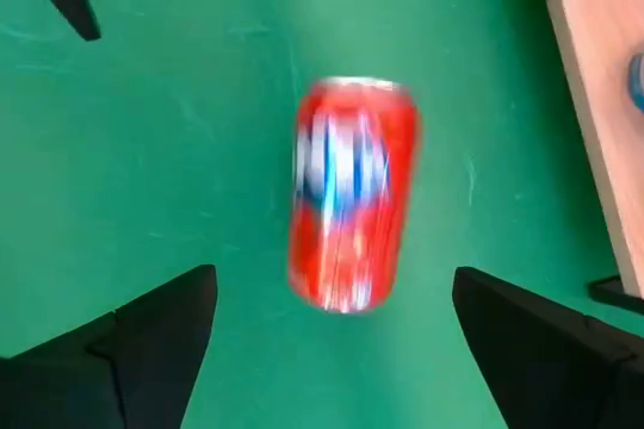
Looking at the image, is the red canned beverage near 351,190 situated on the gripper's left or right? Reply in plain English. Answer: From what I can see, right.
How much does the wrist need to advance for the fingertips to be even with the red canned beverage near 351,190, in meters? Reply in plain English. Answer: Approximately 0.062 m.
